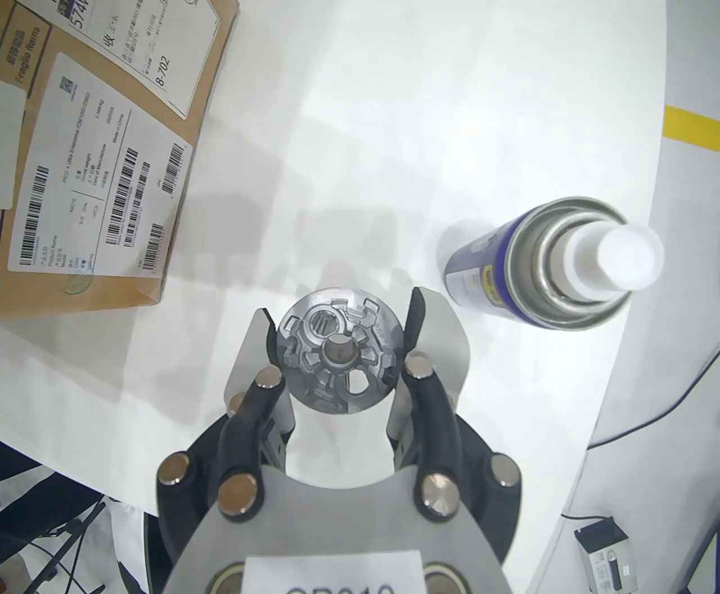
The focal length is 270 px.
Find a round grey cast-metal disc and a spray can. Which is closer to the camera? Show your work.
Round grey cast-metal disc: pixel (338, 339), depth ≈ 10.6 cm
Spray can: pixel (563, 265), depth ≈ 7.4 cm
Depths: 7.4 < 10.6
Answer: spray can
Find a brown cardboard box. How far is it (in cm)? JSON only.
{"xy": [106, 167], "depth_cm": 14.2}
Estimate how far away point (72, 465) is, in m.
0.253
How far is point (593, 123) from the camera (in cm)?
15.5
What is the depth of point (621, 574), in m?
0.702
